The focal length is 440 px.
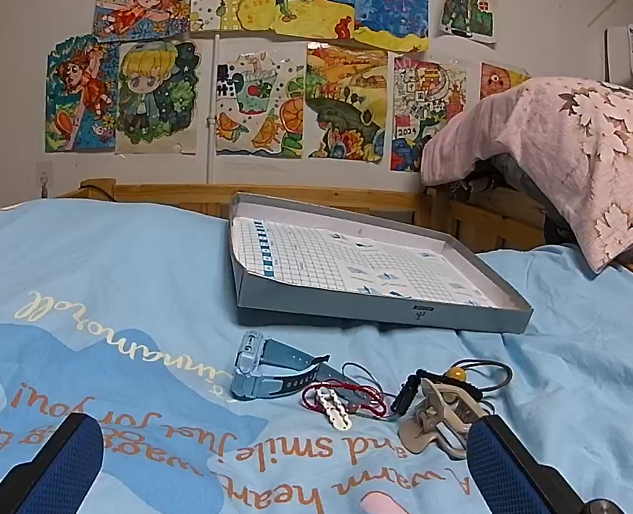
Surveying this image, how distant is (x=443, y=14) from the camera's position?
1264mm

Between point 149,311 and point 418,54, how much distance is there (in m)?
1.260

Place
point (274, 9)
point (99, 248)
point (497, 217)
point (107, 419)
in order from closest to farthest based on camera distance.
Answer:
point (107, 419), point (99, 248), point (497, 217), point (274, 9)

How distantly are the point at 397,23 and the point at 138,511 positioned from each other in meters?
1.437

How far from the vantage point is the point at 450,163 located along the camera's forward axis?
1.152 meters

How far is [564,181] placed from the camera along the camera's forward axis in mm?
693

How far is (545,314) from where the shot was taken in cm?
50.8

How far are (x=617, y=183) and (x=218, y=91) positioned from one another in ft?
3.533

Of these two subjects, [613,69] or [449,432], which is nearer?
[449,432]

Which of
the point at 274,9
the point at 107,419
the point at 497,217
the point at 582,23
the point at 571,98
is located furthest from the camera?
the point at 582,23

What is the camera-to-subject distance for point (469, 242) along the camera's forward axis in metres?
1.221

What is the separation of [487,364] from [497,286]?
211 mm

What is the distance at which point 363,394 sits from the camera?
1.096 ft

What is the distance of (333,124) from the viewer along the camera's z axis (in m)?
1.311

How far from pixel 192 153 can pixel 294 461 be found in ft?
3.824

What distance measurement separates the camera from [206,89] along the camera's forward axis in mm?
1225

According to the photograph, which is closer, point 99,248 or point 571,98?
point 99,248

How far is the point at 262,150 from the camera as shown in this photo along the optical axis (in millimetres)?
1300

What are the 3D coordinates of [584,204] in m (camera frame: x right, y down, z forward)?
(0.447, -0.096, 0.629)

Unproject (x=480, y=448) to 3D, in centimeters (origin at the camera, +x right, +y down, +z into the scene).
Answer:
(4.3, 4.8, 10.0)

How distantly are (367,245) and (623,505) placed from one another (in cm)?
48.2

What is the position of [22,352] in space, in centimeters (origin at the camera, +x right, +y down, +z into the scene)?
(-19.6, 6.1, 24.0)
